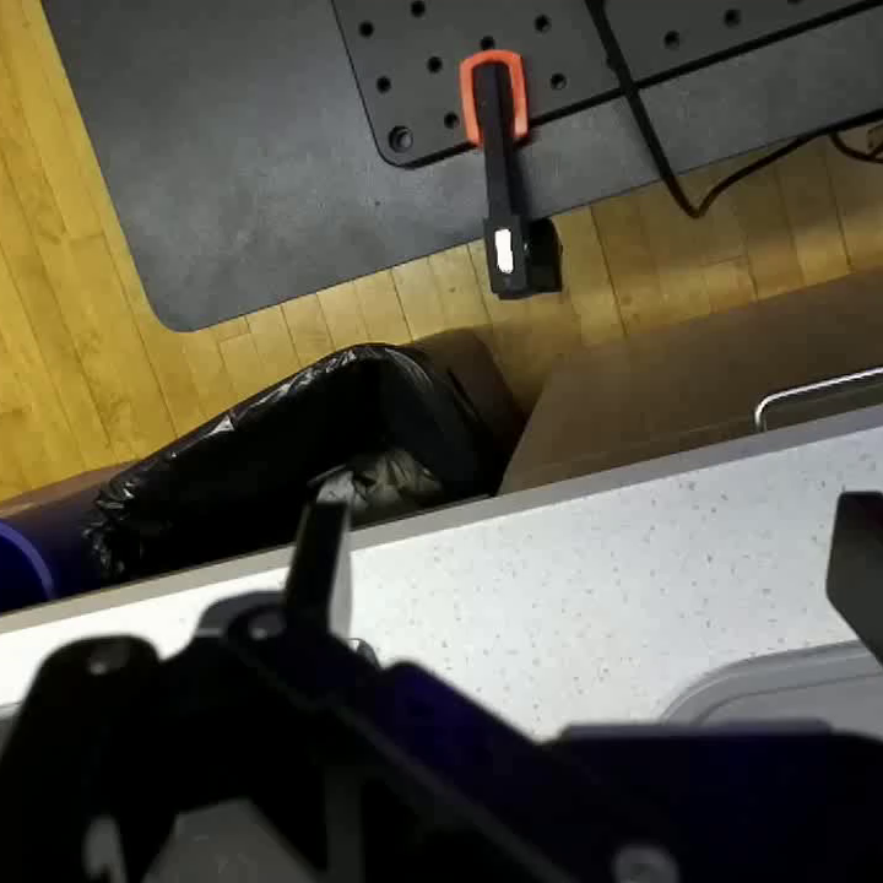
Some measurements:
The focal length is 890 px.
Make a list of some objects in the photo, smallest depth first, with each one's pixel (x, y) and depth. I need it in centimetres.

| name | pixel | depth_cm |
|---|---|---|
| black orange clamp | [523, 253] | 41.0 |
| black trash bag | [410, 438] | 82.2 |

